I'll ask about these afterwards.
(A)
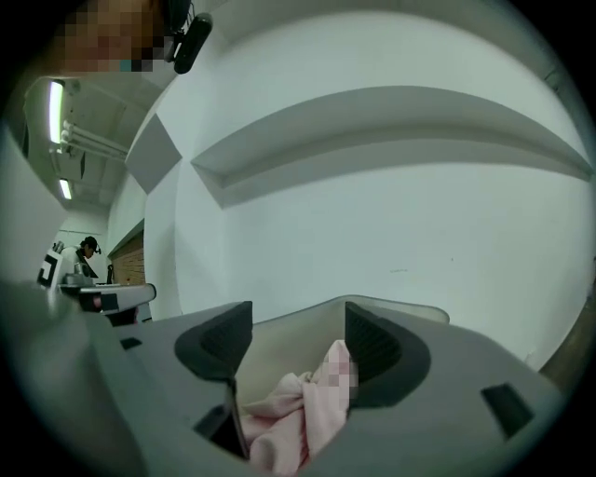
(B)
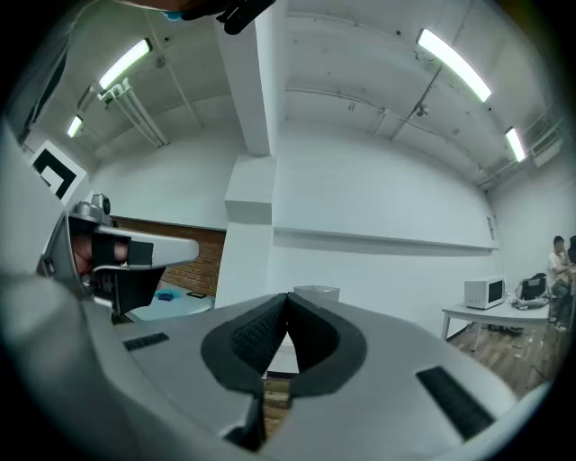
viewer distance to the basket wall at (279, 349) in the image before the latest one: 241 mm
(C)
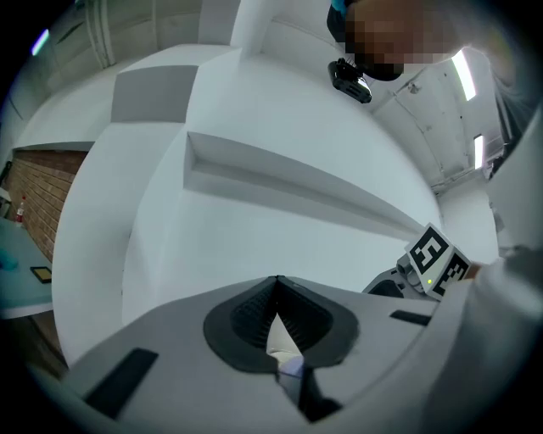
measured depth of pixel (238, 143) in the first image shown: 370 mm
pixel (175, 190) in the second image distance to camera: 1340 mm
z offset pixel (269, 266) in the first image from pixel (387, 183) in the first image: 100 mm
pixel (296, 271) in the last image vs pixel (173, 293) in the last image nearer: Pixel (173, 293) in the last image
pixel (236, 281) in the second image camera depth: 1015 mm
